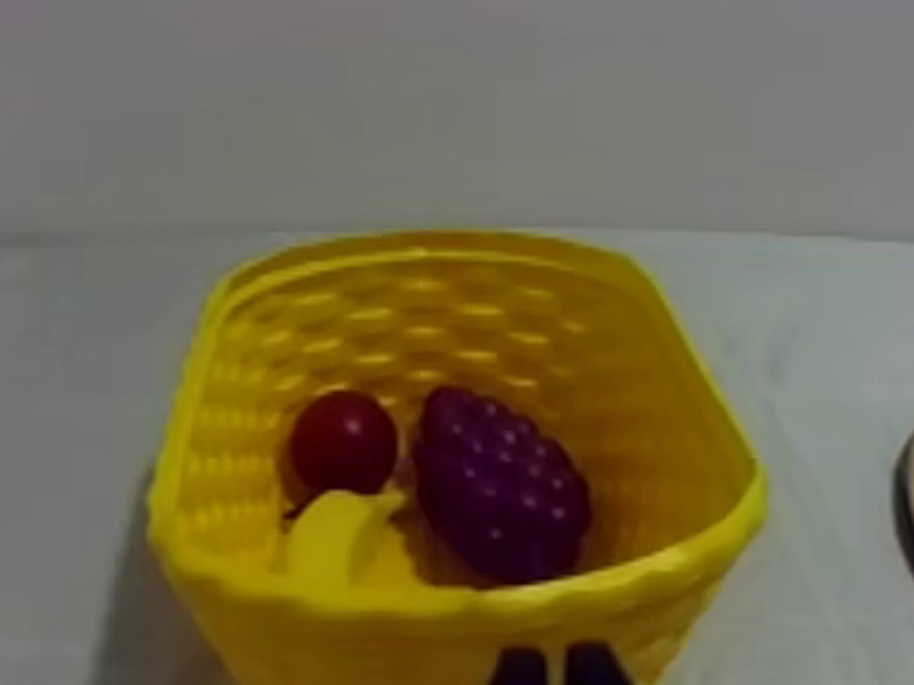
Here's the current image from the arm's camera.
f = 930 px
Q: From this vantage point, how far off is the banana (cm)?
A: Roughly 37.0 cm
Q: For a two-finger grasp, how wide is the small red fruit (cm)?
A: Roughly 4.8 cm
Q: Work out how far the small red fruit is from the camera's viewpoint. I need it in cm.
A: Roughly 39.6 cm
